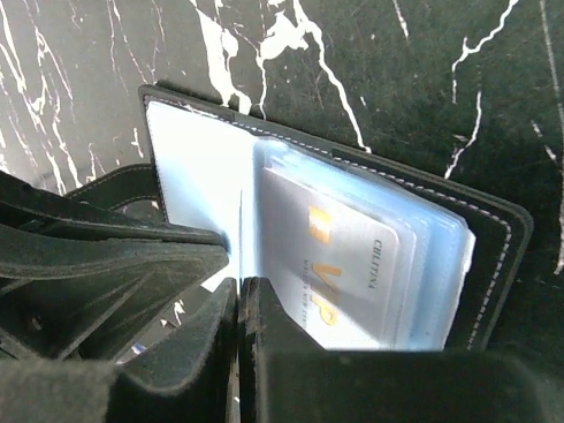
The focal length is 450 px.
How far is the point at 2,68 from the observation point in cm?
30.9

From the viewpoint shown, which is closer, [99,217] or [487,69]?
[487,69]

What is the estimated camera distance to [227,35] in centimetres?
15.3

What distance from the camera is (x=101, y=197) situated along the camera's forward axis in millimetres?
212

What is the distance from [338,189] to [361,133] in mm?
18

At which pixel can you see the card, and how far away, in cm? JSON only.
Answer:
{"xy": [341, 264], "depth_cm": 14.1}

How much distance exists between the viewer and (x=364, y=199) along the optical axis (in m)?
0.127

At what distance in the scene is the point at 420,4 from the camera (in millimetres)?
107

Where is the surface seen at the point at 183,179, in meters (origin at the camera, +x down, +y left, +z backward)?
(-0.014, 0.043, -0.196)

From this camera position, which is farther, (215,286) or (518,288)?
(215,286)

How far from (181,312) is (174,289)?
0.102 meters

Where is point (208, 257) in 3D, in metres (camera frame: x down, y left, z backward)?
(0.019, 0.031, -0.187)

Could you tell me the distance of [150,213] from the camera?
250 mm

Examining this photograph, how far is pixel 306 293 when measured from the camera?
160mm

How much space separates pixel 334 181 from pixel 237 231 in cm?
6.3

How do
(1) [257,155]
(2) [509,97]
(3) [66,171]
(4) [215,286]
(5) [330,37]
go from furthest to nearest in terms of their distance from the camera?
(3) [66,171]
(4) [215,286]
(1) [257,155]
(5) [330,37]
(2) [509,97]

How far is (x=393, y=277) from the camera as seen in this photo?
129 mm

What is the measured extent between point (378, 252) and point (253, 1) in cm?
8.4
